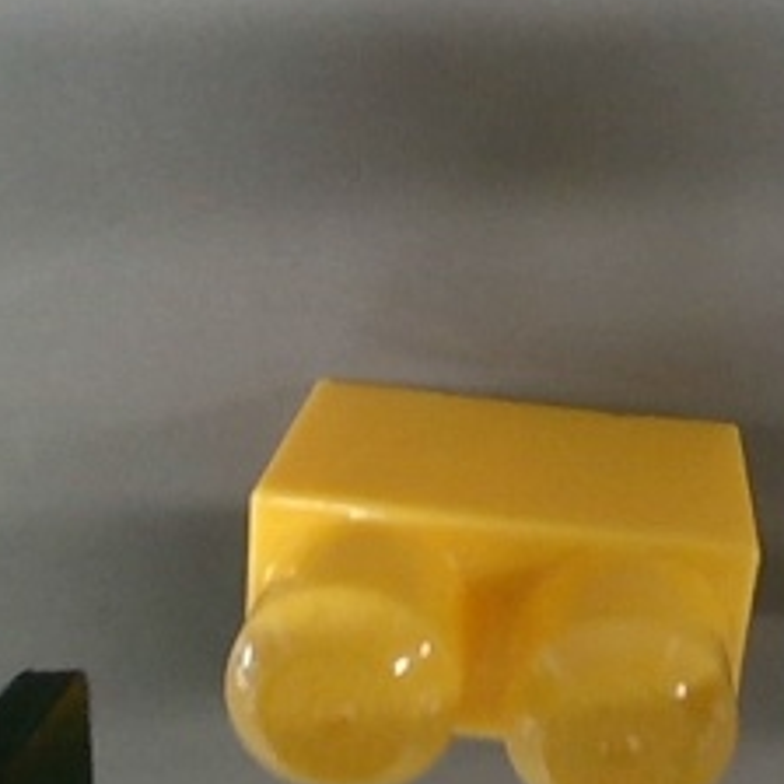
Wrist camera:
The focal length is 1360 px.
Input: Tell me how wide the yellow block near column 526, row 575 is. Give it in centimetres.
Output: 6.0 cm
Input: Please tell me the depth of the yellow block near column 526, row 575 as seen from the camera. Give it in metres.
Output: 0.165 m
